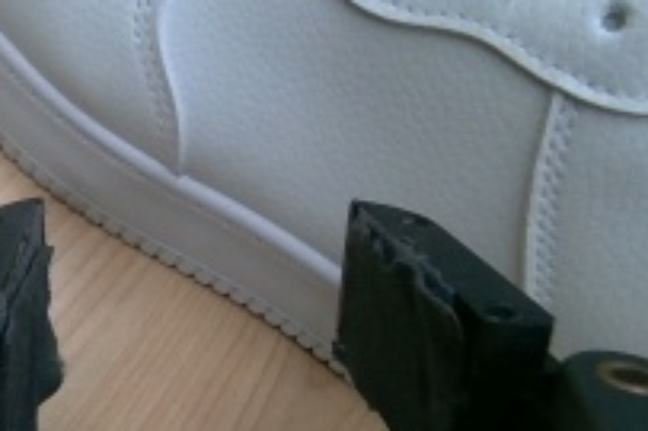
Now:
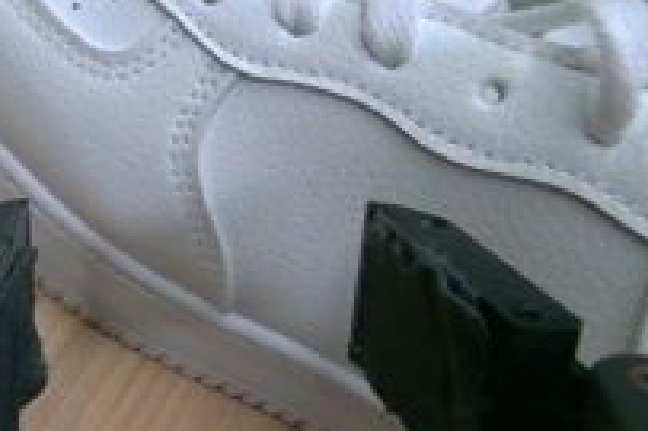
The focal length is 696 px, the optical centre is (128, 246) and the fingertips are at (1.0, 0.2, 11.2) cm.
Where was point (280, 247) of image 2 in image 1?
[228, 106]
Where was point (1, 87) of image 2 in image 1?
out of view
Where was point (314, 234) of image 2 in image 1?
[258, 94]
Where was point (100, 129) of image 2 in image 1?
out of view
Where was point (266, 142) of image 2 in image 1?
[219, 6]
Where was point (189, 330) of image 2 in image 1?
[146, 195]
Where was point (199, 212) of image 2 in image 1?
[157, 71]
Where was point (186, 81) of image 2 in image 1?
out of view
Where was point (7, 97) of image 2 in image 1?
out of view
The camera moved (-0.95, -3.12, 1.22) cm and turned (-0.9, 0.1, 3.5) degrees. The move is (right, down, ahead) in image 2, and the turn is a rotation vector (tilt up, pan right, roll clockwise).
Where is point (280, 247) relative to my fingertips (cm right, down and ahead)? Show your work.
Same point in image 1: (228, 106)
Lens distortion: small
Corrected for the turn = (228, 106) rotated by (0.9, -0.1, -3.5) degrees = (218, 89)
Shift in y = 89 - 247 = -158 px
Pixels from centre = 89 - 246 = -157 px
Depth = (focal length × move down - pixels from centre × move ahead) / shift = (696 × (-3.12) - (-157) × 1.22) / (-158) = (-2171.52 - (-191.54)) / (-158) = -1979.98 / (-158) = 12.5 cm
Right of the camera = (x - centre x) × depth / focal length = (280 - 128) × 12.5 / 696 = 2.7 cm
Down from the camera = (y - centre y) × depth / focal length = (247 - 246) × 12.5 / 696 = 0.0 cm
Offset = (right, down, depth) - fingertips = (2.7, 0.0, 12.5) - (1.0, 0.2, 11.2) = (1.7, -0.2, 1.3) cm
Would the fingertips close on that exact spot? maybe
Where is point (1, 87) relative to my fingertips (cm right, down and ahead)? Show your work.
Same point in image 1: out of view, so can't triangulate
Estimated depth ≈ 13.5 cm
Right of the camera = (x - centre x) × depth / focal length = (1 - 128) × 13.5 / 696 = -2.5 cm
Down from the camera = (y - centre y) × depth / focal length = (87 - 246) × 13.5 / 696 = -3.1 cm
Offset = (right, down, depth) - fingertips = (-2.5, -3.1, 13.5) - (1.0, 0.2, 11.2) = (-3.5, -3.3, 2.3) cm
Would the fingertips close on that exact spot? no
